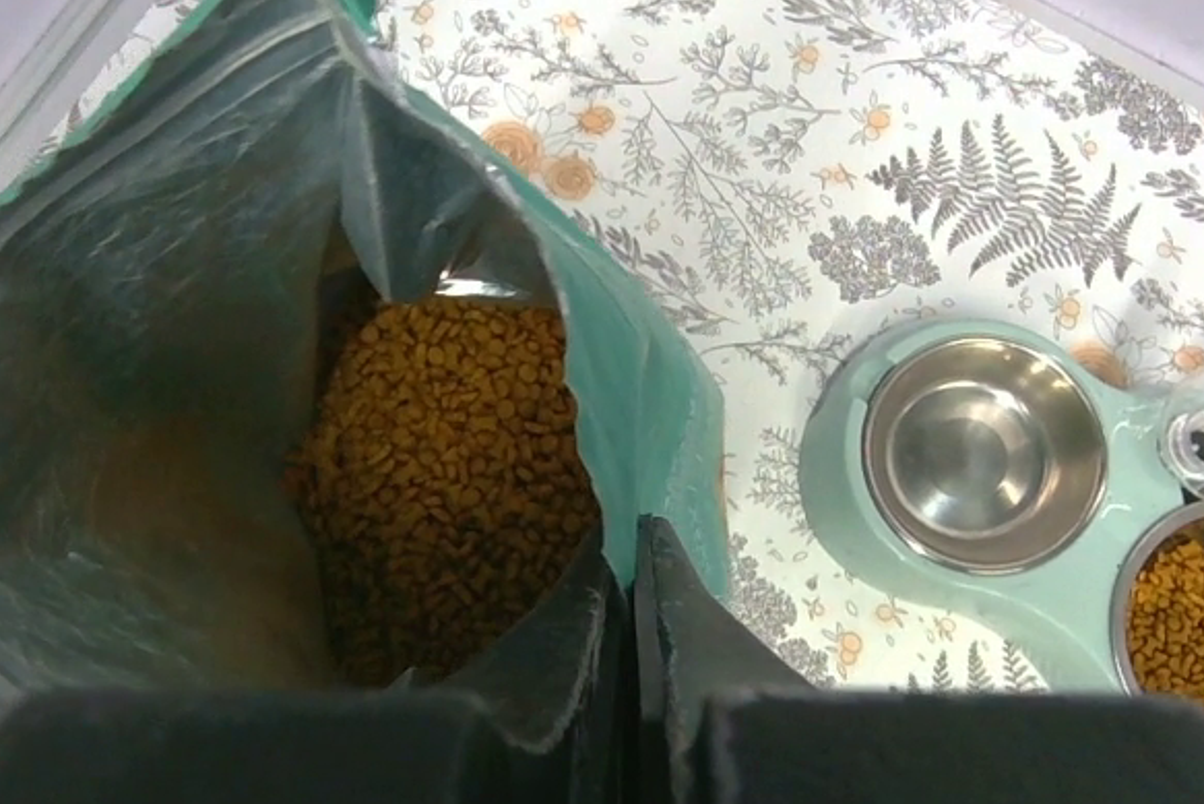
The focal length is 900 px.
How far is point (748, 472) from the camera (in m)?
0.493
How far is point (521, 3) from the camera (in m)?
0.545
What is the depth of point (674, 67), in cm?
53.6
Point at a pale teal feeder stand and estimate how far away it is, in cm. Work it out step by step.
Position in the image: (990, 486)
Edges: (826, 388), (1127, 557)
Span in pixels = sqrt((1127 - 826)^2 + (557 - 388)^2) = 345 px
Actual span ≈ 16.6 cm
Distance from the camera = focal length * actual span / span in pixels = 900 * 16.6 / 345 = 43.3 cm
